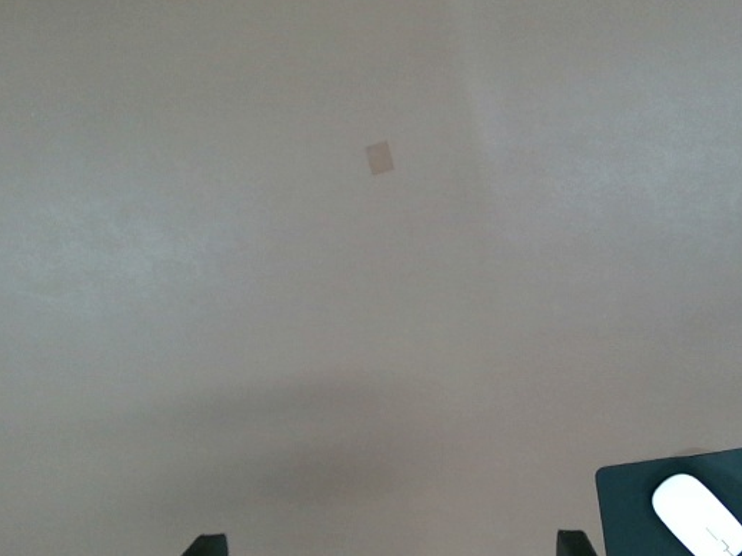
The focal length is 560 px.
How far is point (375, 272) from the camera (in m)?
0.578
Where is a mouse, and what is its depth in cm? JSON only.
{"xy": [701, 520], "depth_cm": 56.9}
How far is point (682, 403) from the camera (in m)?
0.576
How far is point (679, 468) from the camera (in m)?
0.584
